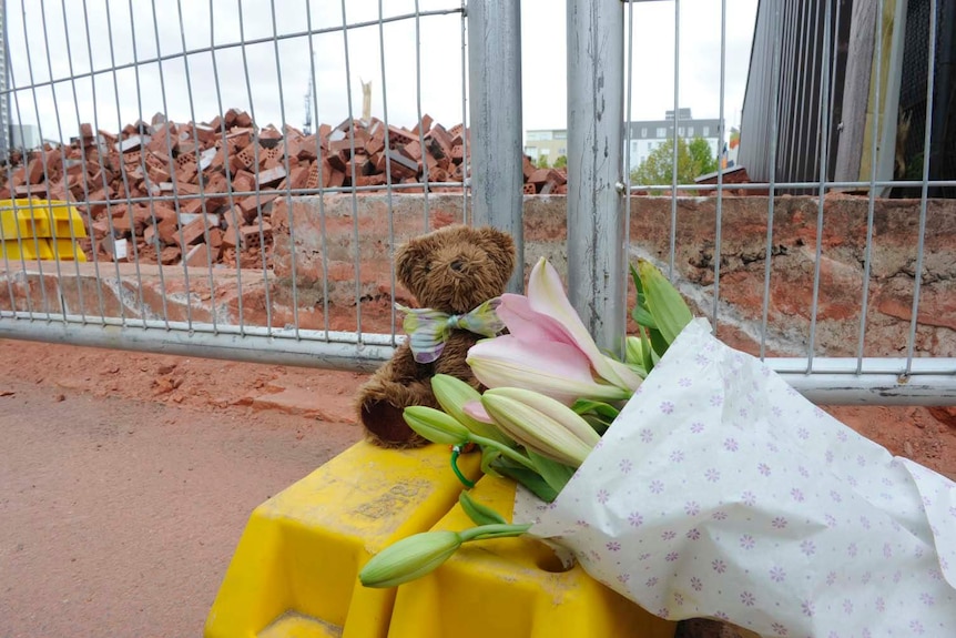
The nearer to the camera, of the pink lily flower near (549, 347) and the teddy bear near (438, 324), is the pink lily flower.
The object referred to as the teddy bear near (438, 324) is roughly 10.0 inches long.
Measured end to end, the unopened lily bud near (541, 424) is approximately 3.6 inches.
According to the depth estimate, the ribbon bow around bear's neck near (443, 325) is 35.4 inches from the camera.
